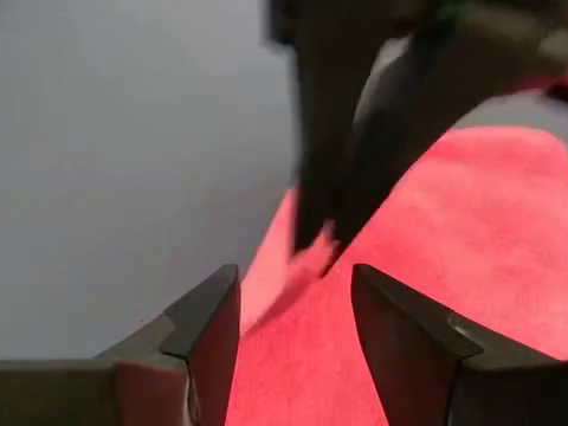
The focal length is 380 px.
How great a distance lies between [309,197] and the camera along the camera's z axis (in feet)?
0.379

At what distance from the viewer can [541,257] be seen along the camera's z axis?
0.225 metres

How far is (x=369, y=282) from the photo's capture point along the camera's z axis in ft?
0.306

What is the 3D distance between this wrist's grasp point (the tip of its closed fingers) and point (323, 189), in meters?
0.028

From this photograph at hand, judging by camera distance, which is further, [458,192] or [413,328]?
[458,192]

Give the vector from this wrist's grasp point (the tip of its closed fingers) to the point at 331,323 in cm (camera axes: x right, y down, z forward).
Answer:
(2.1, 3.6, 8.3)

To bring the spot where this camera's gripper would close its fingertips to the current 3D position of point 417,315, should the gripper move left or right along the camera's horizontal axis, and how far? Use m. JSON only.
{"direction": "right", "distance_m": 0.022}

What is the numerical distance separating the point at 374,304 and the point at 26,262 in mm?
174

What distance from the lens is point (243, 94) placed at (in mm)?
270

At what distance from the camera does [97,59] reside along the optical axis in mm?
266

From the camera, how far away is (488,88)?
0.318 ft

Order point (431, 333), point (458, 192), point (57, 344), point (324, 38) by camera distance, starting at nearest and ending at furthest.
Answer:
point (431, 333) → point (324, 38) → point (57, 344) → point (458, 192)

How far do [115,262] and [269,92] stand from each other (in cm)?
15.9

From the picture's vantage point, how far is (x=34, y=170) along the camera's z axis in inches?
8.24

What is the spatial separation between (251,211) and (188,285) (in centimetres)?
5.6

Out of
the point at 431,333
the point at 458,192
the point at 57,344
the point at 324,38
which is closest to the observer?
the point at 431,333

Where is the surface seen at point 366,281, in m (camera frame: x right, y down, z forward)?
(0.020, 0.017, 0.095)

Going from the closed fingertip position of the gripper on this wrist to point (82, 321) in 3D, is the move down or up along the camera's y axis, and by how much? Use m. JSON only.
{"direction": "down", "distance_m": 0.031}

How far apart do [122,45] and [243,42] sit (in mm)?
91

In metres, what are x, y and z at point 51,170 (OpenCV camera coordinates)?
(-0.134, -0.024, 0.211)

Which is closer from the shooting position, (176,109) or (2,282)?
(2,282)

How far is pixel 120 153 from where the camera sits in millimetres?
226

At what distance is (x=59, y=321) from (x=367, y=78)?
16.6 centimetres

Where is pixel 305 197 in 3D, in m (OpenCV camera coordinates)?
(0.006, -0.005, 0.116)

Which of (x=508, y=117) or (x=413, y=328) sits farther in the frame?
(x=508, y=117)

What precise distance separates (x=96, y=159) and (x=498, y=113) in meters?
0.289

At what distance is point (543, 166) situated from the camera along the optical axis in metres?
0.256
